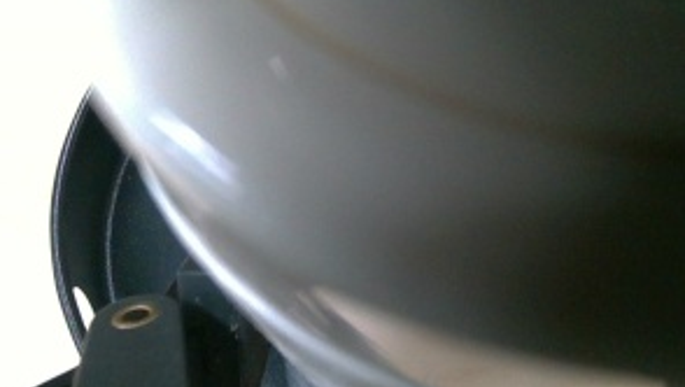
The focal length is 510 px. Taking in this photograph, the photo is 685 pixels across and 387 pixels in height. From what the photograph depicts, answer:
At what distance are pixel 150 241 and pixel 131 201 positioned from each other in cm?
2.0

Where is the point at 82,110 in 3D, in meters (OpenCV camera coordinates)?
(-0.096, -0.031, 0.189)

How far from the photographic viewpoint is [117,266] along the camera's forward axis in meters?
0.200

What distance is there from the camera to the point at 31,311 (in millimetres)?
194

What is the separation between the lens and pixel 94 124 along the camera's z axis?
0.638ft

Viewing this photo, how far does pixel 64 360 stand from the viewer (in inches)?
7.29

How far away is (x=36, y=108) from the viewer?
0.239 metres

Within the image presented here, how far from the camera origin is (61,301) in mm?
147

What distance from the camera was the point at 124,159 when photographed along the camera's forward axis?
218 millimetres

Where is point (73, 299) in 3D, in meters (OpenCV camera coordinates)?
(-0.079, 0.031, 0.152)

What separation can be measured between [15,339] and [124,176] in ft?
0.237

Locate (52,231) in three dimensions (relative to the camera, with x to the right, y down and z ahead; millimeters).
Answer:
(-94, 12, 166)

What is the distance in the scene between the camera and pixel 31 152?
228mm

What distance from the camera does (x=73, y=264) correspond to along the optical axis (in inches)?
6.93
